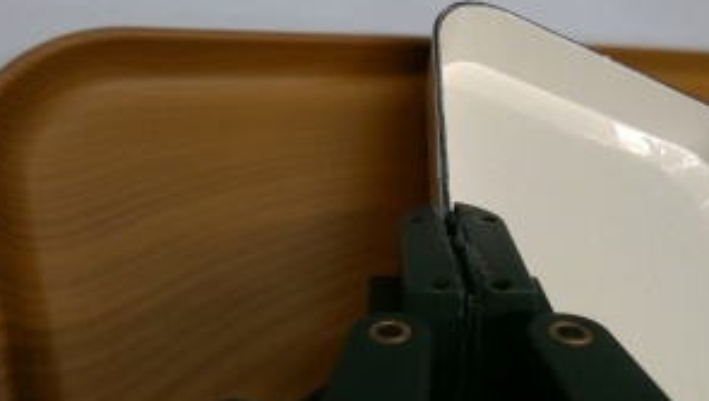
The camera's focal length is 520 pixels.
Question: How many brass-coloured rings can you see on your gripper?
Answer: Two brass-coloured rings

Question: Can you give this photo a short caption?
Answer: Gripper holding a tray's edge

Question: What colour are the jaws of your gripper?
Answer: Your gripper's jaws are a very dark green, almost black.

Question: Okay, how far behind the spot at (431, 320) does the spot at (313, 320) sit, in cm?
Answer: 4.9 cm

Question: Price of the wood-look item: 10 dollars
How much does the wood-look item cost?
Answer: The wood-look item costs 10 dollars.

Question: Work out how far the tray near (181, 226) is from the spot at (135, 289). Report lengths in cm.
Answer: 1.8 cm

